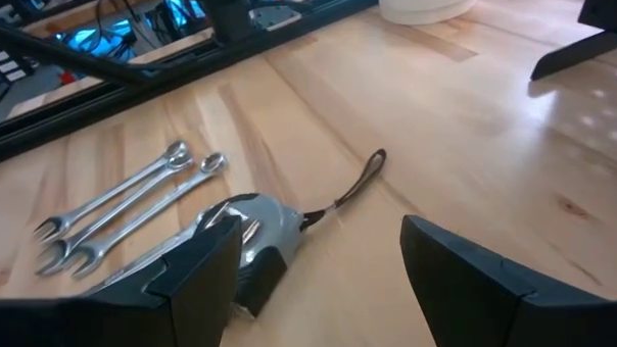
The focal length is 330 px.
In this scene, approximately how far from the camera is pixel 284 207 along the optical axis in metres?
0.200

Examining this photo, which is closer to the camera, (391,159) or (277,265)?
(277,265)

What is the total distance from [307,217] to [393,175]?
0.069m

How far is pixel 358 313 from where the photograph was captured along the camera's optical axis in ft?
0.561

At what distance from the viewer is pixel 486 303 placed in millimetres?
68

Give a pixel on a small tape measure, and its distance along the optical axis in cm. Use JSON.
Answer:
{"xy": [251, 237], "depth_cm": 18.6}

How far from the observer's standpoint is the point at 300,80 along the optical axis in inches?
14.11

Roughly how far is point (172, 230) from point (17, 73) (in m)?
1.729

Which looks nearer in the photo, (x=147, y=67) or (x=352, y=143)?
(x=352, y=143)

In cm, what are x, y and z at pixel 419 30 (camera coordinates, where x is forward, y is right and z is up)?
(37.9, 12.6, 16.4)

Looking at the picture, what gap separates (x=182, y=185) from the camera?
272mm

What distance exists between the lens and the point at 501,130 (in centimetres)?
24.0

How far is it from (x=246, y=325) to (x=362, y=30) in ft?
1.200

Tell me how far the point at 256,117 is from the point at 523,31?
10.86 inches

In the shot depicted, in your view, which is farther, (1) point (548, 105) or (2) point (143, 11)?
(2) point (143, 11)

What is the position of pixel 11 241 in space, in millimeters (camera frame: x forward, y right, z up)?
(274, -252, -58)

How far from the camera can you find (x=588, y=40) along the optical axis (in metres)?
0.264

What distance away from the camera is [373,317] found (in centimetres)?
16.8
